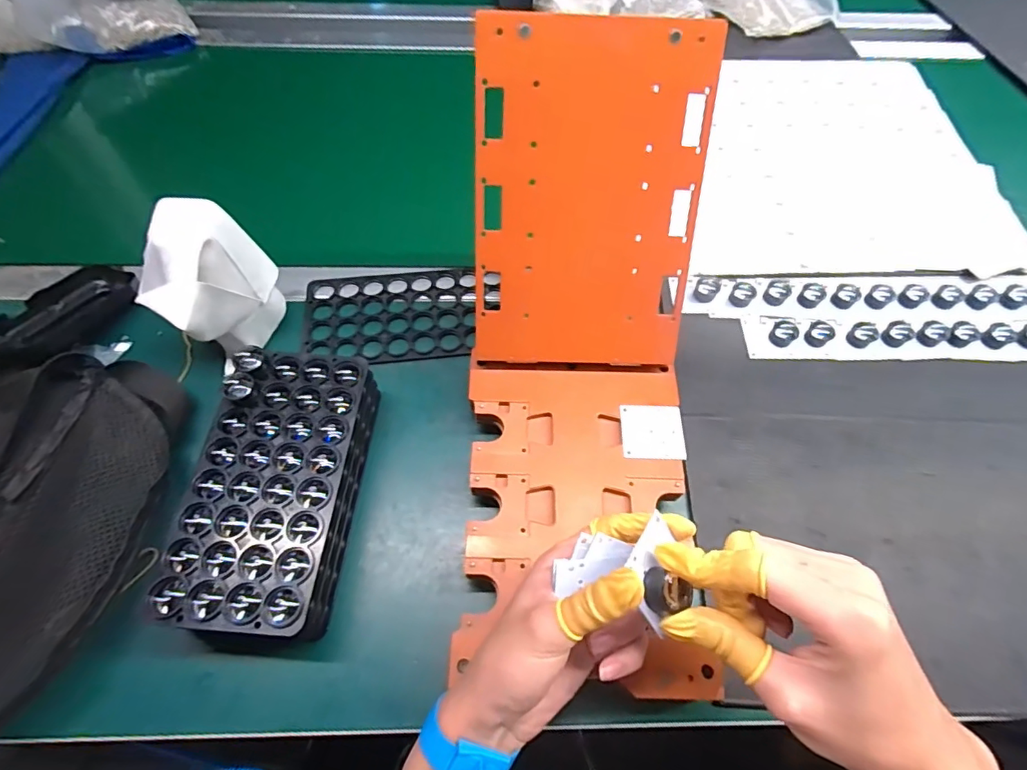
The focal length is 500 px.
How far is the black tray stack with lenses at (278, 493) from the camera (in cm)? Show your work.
Edges: (295, 353), (231, 635)
Actual size ≈ 21.1 cm
Size in the image = √((295 − 231)² + (635 − 353)²) = 289 px
Distance = focal length × actual size / size in the image = 500 × 21.1 / 289 = 36.5 cm
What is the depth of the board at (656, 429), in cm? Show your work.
Edges: (620, 432), (683, 432)
Actual size ≈ 4.9 cm
Size in the image = 683 − 620 = 63 px
Distance = focal length × actual size / size in the image = 500 × 4.9 / 63 = 38.9 cm
